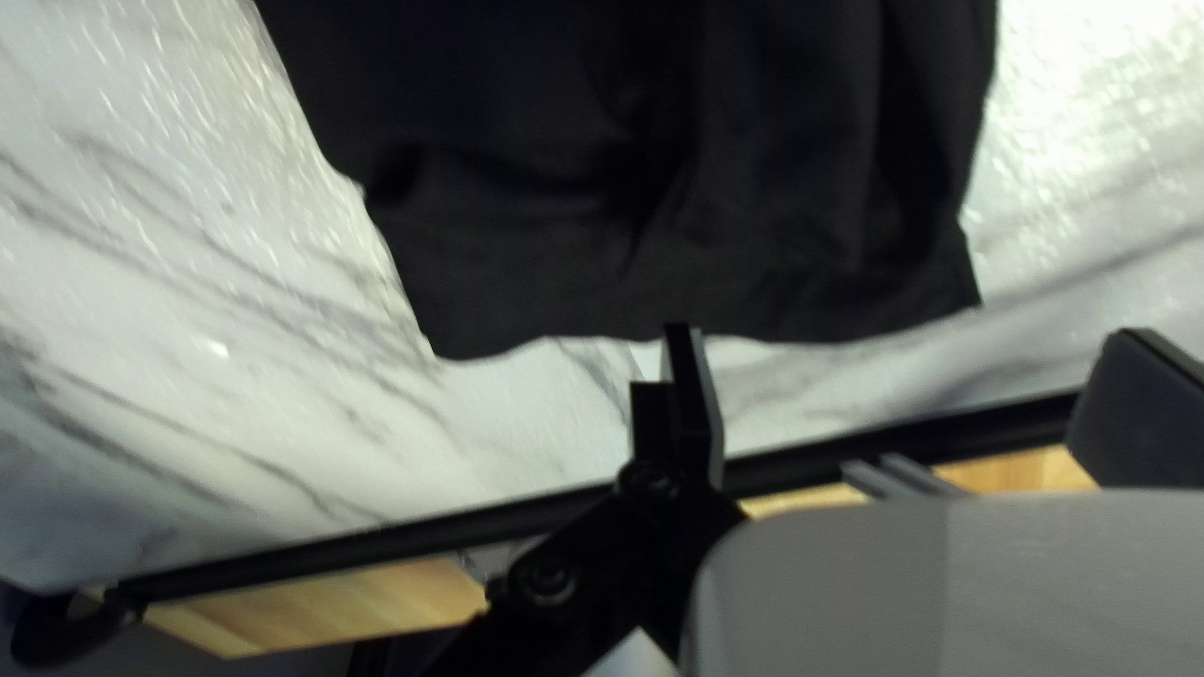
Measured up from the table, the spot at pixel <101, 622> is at 3.0 cm.
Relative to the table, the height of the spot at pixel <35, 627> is 2.2 cm.
